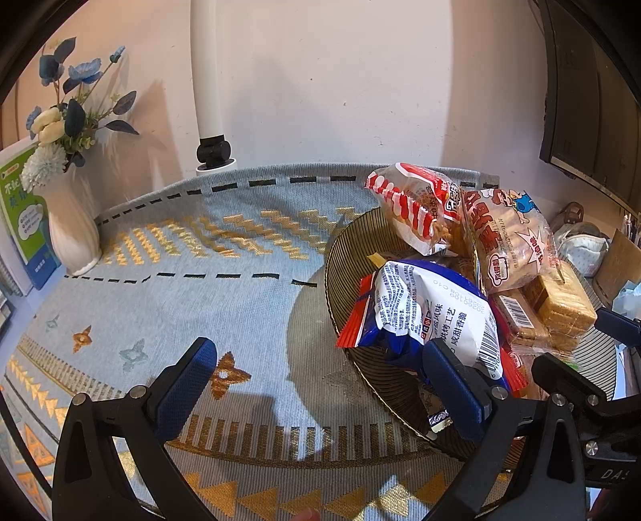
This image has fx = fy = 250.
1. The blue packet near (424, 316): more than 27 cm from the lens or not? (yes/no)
no
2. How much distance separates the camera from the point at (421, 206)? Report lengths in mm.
around 156 mm
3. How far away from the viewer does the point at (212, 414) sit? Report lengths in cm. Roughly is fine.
around 14 cm
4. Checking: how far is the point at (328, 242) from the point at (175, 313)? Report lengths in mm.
around 174 mm
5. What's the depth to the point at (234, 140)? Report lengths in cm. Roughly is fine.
around 27 cm
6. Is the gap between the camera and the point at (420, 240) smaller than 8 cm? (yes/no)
no
